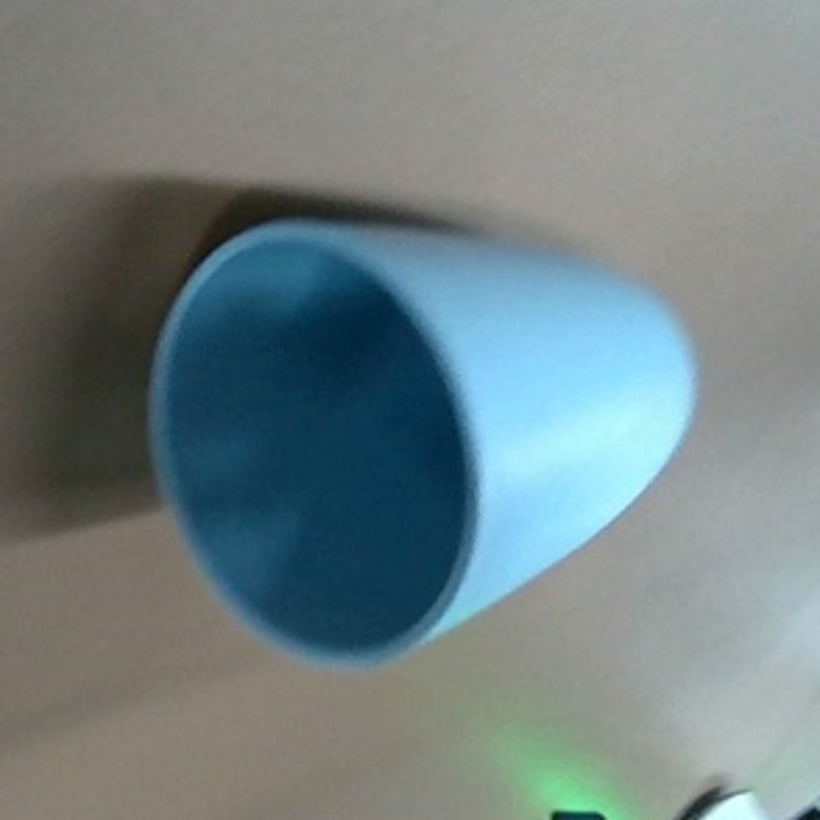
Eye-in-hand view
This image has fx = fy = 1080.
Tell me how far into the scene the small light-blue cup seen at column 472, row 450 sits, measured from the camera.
Approx. 17 cm
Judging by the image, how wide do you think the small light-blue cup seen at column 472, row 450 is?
Approx. 7 cm
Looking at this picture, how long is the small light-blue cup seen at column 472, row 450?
Approx. 11 cm
